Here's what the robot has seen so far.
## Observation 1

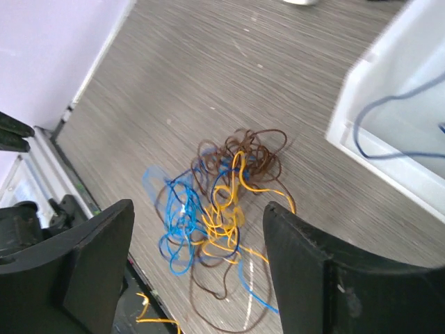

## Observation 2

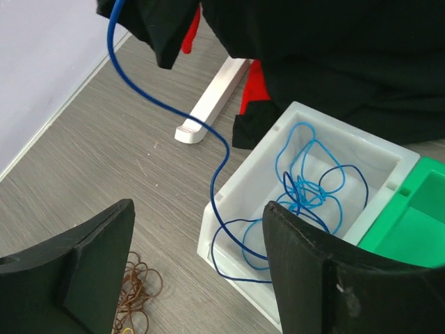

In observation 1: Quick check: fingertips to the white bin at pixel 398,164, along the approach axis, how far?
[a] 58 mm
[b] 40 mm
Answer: a
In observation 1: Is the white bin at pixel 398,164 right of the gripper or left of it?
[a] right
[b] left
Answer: a
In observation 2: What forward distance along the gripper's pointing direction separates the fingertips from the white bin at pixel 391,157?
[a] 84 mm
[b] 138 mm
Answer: a
